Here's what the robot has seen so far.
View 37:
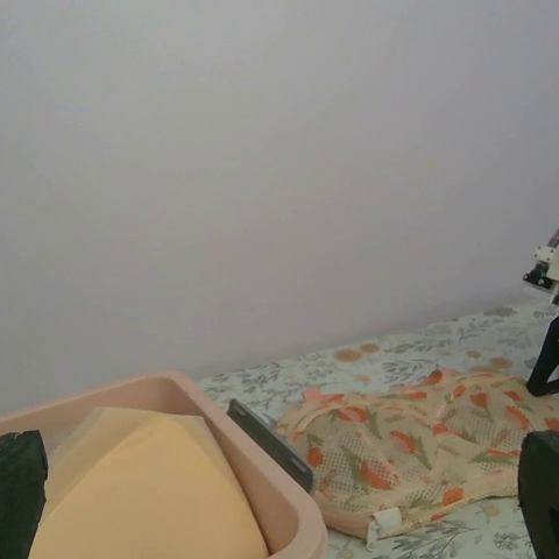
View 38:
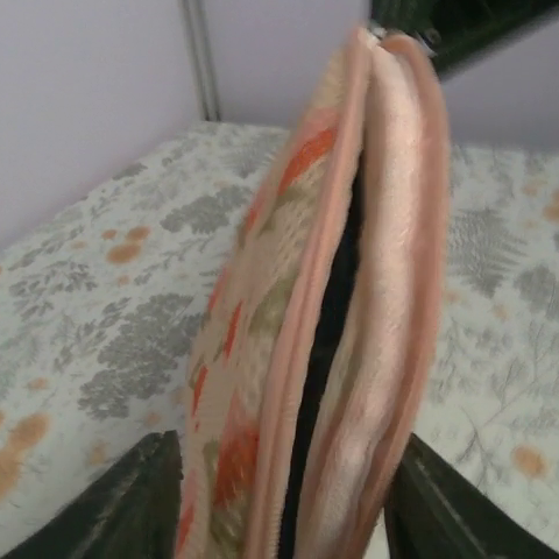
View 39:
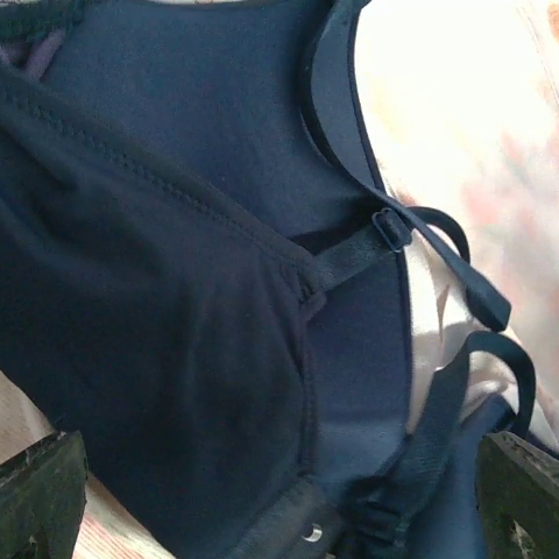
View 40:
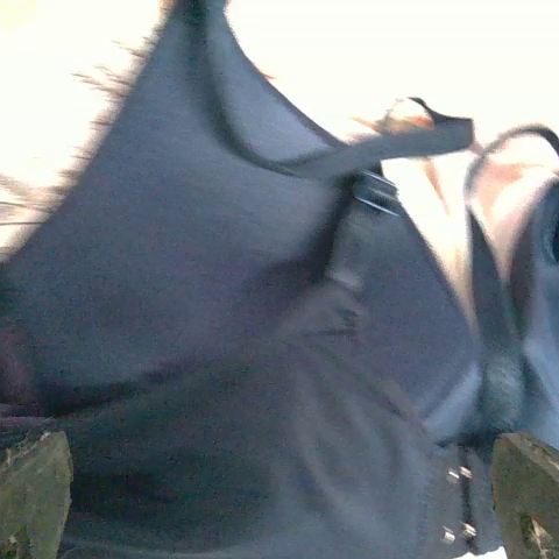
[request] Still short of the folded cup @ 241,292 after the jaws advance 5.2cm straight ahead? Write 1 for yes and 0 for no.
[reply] 1
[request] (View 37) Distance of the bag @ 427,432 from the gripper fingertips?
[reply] 41.4cm
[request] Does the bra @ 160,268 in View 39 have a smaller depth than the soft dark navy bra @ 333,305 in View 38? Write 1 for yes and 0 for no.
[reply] 0
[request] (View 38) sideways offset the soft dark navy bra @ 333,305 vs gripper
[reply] Right: 1.0cm
